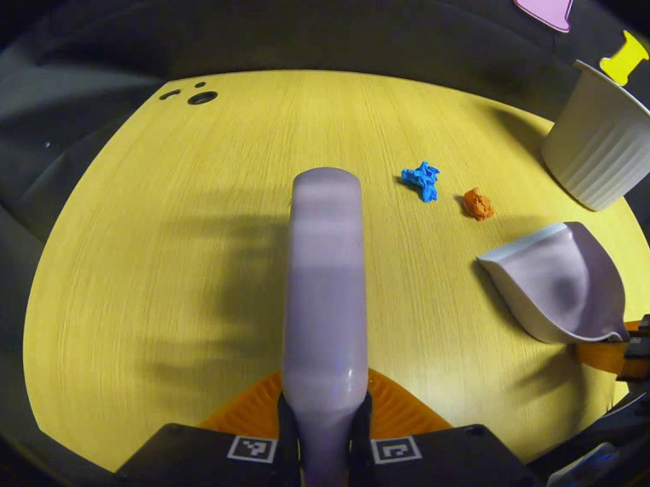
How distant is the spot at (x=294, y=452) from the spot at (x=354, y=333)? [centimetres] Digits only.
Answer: 6.2
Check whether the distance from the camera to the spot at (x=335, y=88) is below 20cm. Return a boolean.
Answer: False
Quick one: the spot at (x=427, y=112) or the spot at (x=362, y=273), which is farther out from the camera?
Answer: spot at (x=427, y=112)
